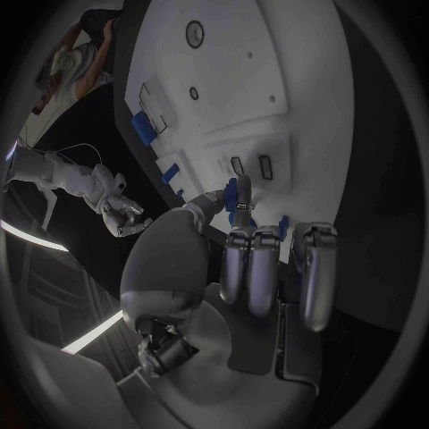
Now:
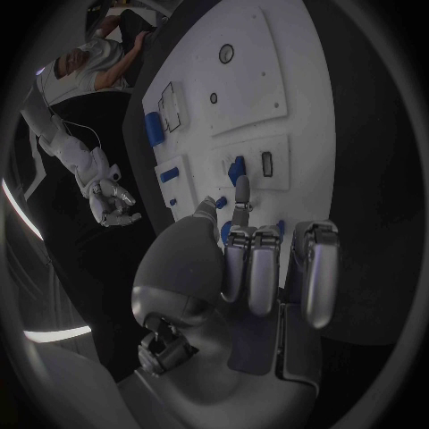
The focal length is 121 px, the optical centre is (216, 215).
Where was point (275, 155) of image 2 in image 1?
[275, 157]
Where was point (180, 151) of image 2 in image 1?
[175, 146]
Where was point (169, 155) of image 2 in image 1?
[166, 150]
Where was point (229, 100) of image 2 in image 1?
[212, 95]
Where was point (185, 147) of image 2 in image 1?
[179, 142]
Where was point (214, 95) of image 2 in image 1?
[193, 90]
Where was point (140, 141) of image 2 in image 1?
[136, 136]
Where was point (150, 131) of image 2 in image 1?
[141, 135]
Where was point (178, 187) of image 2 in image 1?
[182, 180]
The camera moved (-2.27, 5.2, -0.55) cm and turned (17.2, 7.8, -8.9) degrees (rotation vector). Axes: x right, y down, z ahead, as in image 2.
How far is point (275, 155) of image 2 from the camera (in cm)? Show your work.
In image 1: (275, 157)
Lens distortion: too large to triangulate
Depth by eye ≈ 11.9 cm
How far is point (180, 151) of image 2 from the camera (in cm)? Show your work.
In image 1: (175, 146)
Lens distortion: too large to triangulate
Depth by eye ≈ 23.1 cm
